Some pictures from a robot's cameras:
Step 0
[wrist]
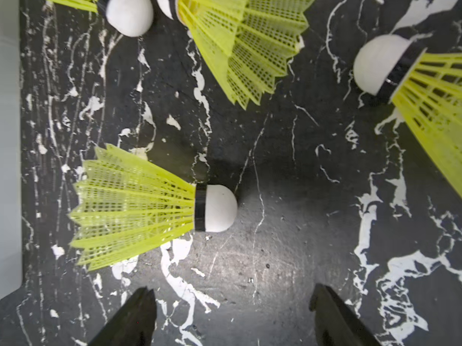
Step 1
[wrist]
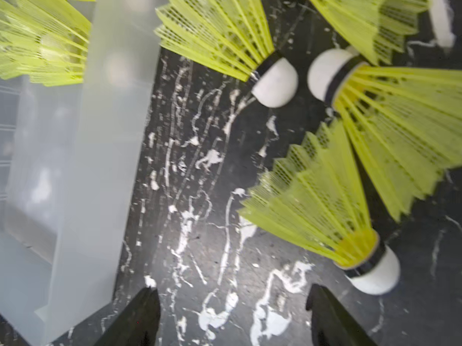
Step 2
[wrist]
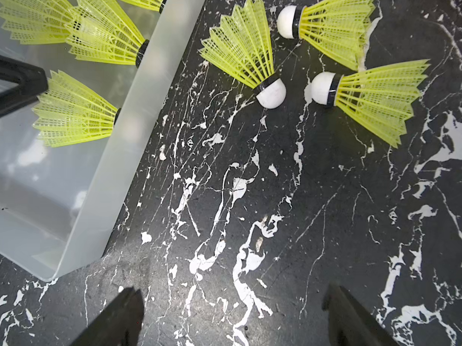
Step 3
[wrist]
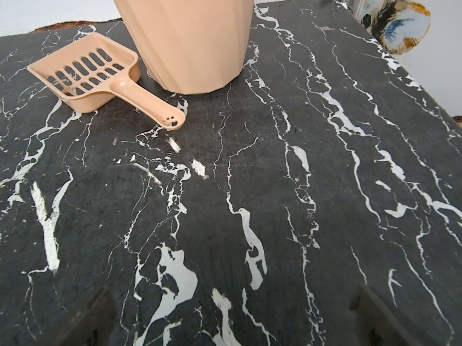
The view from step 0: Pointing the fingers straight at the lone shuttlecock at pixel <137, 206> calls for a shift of 52 mm left and 6 mm up.
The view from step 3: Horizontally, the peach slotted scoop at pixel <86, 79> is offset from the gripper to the left.
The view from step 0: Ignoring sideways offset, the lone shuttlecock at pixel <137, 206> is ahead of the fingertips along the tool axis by 46 mm.
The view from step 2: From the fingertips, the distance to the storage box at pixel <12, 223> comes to 269 mm.
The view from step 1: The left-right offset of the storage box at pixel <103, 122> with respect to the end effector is 87 mm left.
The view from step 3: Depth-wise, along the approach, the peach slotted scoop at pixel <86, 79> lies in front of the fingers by 221 mm.
